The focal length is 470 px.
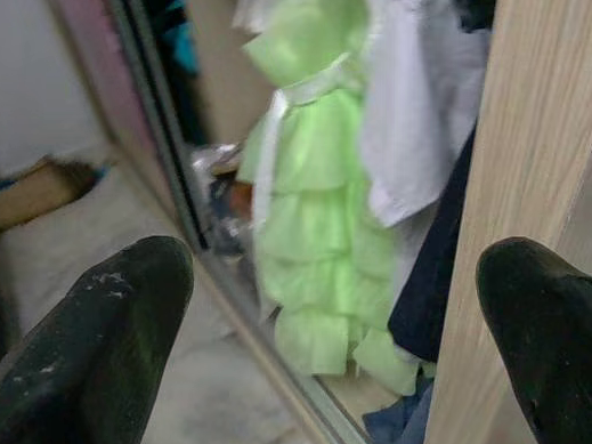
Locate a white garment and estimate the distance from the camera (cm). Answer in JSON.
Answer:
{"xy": [415, 99], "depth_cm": 36.8}

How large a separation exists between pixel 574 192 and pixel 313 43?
1.489ft

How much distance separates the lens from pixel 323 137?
0.621 metres

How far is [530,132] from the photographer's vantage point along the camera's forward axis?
0.679 feet

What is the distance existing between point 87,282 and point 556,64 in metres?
0.189

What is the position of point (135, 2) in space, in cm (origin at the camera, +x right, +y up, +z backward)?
(-29.1, 39.5, -85.6)

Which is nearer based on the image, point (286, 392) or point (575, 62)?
point (575, 62)

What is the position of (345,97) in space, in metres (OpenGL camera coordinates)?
(0.063, 0.159, -0.604)

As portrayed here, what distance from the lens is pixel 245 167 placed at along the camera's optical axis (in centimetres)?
80.2

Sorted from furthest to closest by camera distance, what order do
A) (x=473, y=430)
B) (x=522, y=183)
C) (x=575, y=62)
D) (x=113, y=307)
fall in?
(x=473, y=430), (x=522, y=183), (x=575, y=62), (x=113, y=307)

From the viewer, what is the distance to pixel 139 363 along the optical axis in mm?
72

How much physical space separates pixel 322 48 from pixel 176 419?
2.388ft

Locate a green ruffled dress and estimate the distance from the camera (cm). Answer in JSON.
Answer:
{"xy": [321, 236], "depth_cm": 67.6}

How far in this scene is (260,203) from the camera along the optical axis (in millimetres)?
730

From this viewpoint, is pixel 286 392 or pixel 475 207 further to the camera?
pixel 286 392

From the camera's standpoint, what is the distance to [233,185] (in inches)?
37.00

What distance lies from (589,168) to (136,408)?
0.661 ft

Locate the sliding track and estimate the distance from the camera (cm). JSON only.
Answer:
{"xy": [267, 338], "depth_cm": 96.4}

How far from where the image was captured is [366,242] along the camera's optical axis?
25.03 inches

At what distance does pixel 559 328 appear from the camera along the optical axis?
7.0 centimetres
